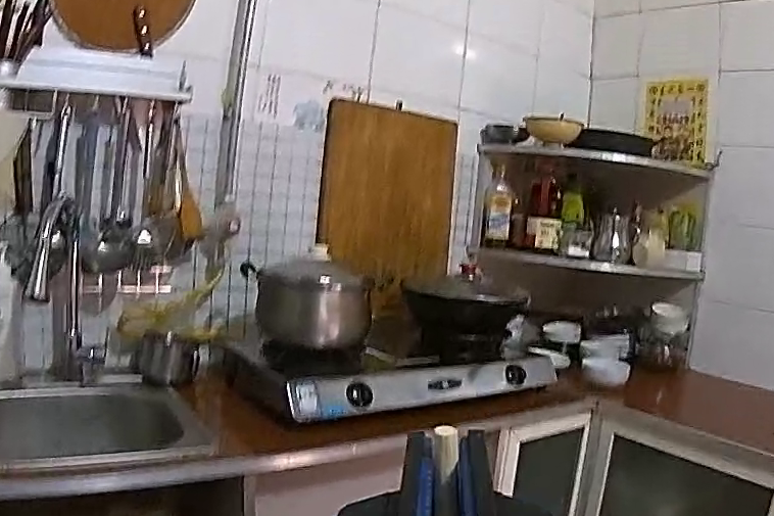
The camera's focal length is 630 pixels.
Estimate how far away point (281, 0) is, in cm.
144.7
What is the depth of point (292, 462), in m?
1.004
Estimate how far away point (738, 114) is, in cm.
179.0
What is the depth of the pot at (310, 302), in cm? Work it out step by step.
Physical size ≈ 24.2 cm
Edge pixels: (255, 315), (369, 288)
Size in the image = sqrt((369 - 255)^2 + (315 - 288)^2) = 117 px
Depth = focal length * physical size / size in the image = 630 * 24.2 / 117 = 130.3 cm
